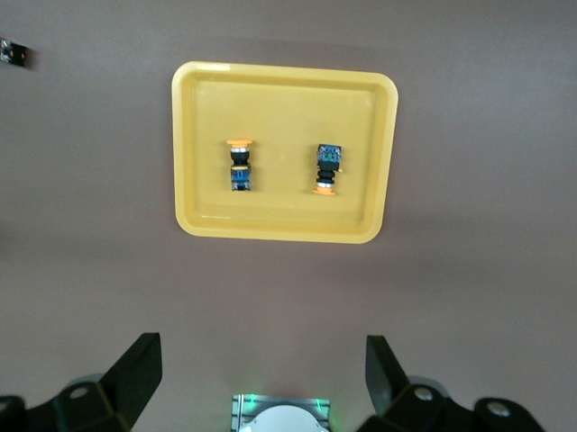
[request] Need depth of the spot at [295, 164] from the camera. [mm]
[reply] The depth is 567 millimetres.
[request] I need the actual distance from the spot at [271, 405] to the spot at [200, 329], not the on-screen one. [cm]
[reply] Looks like 21.5 centimetres.
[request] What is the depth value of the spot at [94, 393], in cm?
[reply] The camera is 10.7 centimetres from the spot at [94, 393].
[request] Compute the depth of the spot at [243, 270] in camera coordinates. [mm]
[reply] Roughly 614 millimetres.
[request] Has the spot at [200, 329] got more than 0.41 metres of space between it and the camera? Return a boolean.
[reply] True
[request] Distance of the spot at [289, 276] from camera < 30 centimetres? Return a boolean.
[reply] False
